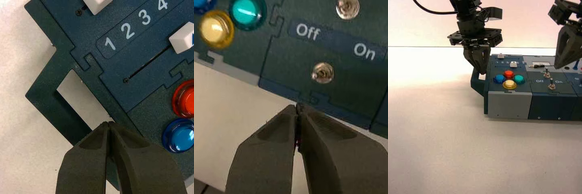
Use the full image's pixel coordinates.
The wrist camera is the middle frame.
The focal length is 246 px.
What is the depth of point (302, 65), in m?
0.202
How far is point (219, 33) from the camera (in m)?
0.208
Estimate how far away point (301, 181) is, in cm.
32.2
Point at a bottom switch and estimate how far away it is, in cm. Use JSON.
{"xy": [322, 72], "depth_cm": 19.8}
